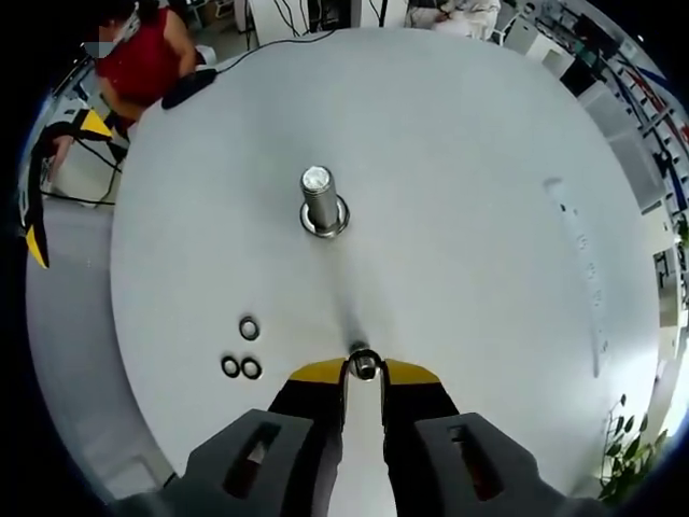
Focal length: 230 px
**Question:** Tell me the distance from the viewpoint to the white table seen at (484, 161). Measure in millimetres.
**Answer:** Roughly 203 mm.

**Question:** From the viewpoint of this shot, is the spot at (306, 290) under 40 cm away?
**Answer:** Yes.

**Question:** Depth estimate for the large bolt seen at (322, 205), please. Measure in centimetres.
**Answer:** Maybe 13.3 cm.

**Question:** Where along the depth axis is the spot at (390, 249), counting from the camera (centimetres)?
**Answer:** Somewhere near 18.0 cm.

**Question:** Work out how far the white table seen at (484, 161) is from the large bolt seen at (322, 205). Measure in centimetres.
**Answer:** I'd say 19.4 cm.

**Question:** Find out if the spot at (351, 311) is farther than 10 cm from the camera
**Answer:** Yes.

